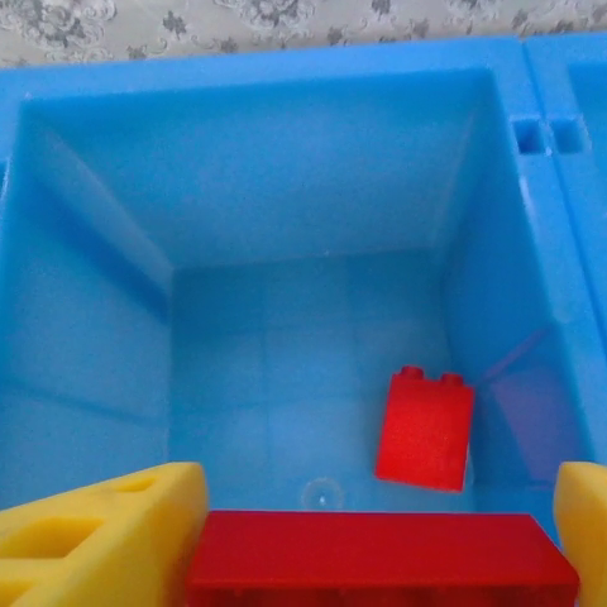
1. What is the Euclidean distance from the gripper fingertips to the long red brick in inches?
0.7 inches
